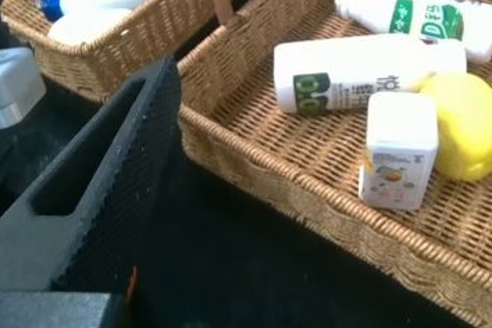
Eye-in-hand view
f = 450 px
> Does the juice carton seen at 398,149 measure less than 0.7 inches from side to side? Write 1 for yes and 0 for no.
0
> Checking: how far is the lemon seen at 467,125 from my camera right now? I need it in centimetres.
About 29.7 centimetres
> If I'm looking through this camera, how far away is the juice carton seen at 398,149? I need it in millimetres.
About 266 millimetres
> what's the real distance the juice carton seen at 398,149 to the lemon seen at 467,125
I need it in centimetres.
About 6.2 centimetres
